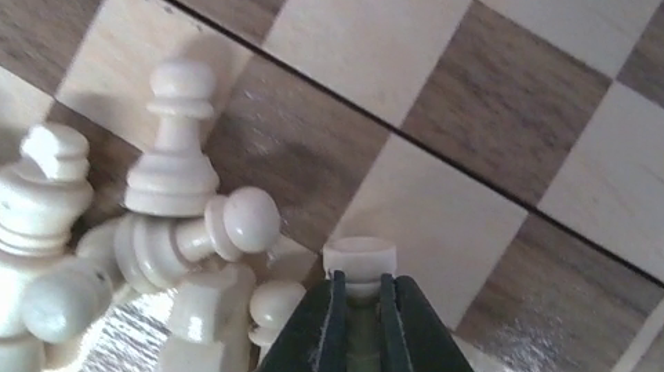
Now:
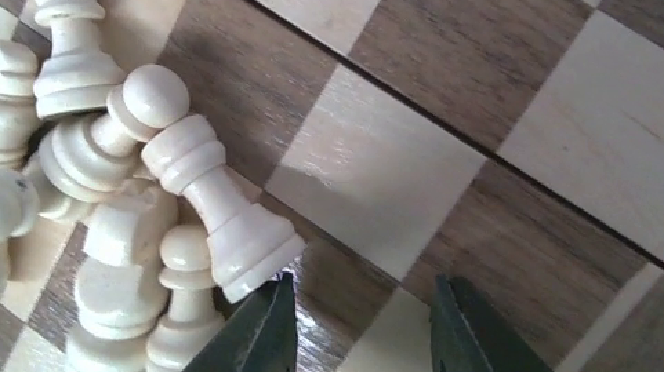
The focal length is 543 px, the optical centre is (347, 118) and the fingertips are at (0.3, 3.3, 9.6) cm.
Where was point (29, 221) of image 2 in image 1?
[104, 310]
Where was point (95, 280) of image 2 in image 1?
[177, 358]
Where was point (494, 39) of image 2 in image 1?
[532, 108]
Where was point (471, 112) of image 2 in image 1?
[513, 172]
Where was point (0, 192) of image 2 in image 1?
[83, 286]
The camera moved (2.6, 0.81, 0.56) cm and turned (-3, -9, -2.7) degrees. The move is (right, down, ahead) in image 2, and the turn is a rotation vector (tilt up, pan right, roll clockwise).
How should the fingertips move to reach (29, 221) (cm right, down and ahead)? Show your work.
Same point in image 1: (104, 310)
Lens distortion: small
Corrected for the turn = (104, 310) rotated by (3, 9, 2.7) degrees = (196, 260)
Shift in x = 196 - 29 = 167 px
Pixels from centre = 196 - 347 = -151 px
Depth = (focal length × move right - pixels from centre × move ahead) / shift = (543 × 2.6 - (-151) × 0.56) / 167 = (1411.8 - (-84.56)) / 167 = 1496.36 / 167 = 9.0 cm
Right of the camera = (x - centre x) × depth / focal length = (29 - 347) × 9.0 / 543 = -5.3 cm
Down from the camera = (y - centre y) × depth / focal length = (221 - 118) × 9.0 / 543 = 1.7 cm
From the fingertips = (right, down, depth) - fingertips = (-5.3, 1.7, 9.0) - (0.3, 3.3, 9.6) = (-5.6, -1.6, -0.6) cm
If I closed now, would that point be between the fingertips? no
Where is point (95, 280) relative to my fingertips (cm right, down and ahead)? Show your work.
Same point in image 1: (177, 358)
Lens distortion: small
Corrected for the turn = (177, 358) rotated by (3, 9, 2.7) degrees = (260, 311)
Shift in x = 260 - 95 = 165 px
Pixels from centre = 260 - 347 = -87 px
Depth = (focal length × move right - pixels from centre × move ahead) / shift = (543 × 2.6 - (-87) × 0.56) / 165 = (1411.8 - (-48.72)) / 165 = 1460.52 / 165 = 8.9 cm
Right of the camera = (x - centre x) × depth / focal length = (95 - 347) × 8.9 / 543 = -4.1 cm
Down from the camera = (y - centre y) × depth / focal length = (280 - 118) × 8.9 / 543 = 2.7 cm
From the fingertips = (right, down, depth) - fingertips = (-4.1, 2.7, 8.9) - (0.3, 3.3, 9.6) = (-4.4, -0.6, -0.7) cm
If I closed now, would that point be between the fingertips? maybe
